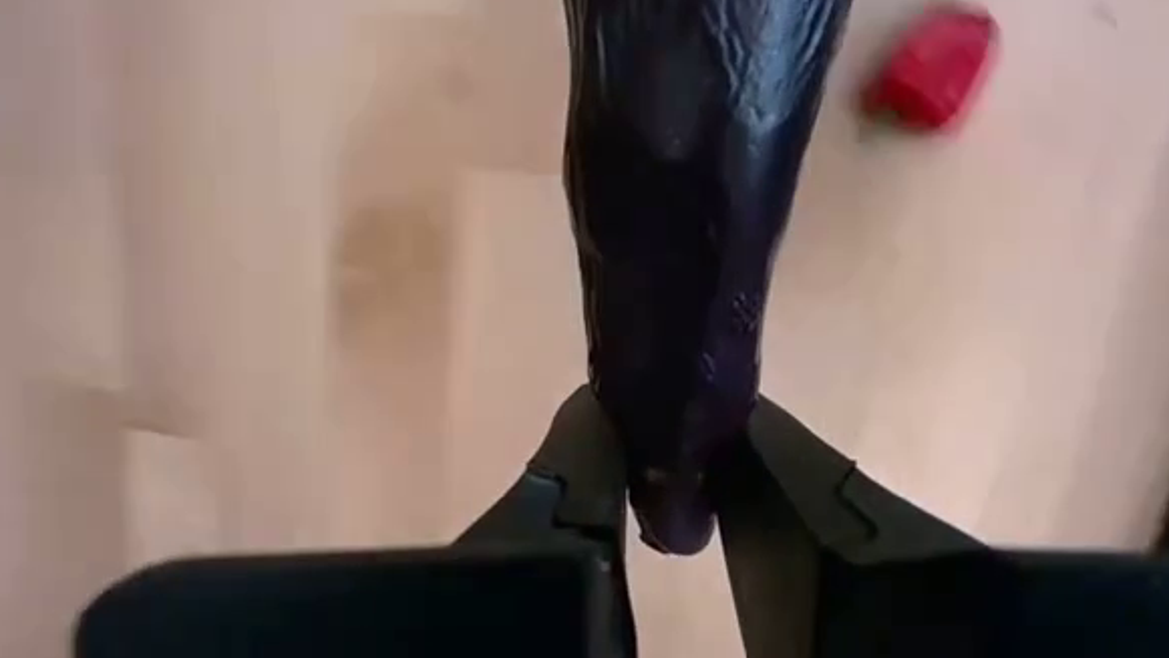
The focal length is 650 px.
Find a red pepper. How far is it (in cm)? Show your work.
Location: (926, 83)
Opposite edges: (898, 121), (983, 8)
Span in pixels = √((983 - 898)² + (121 - 8)²) = 141 px
Actual span ≈ 3.6 cm
Distance from the camera = focal length × actual span / span in pixels = 650 × 3.6 / 141 = 16.6 cm
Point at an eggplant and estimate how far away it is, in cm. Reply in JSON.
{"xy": [703, 27], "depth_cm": 6.3}
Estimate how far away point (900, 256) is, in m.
0.20
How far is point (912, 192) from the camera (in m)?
0.20
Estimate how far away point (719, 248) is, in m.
0.07
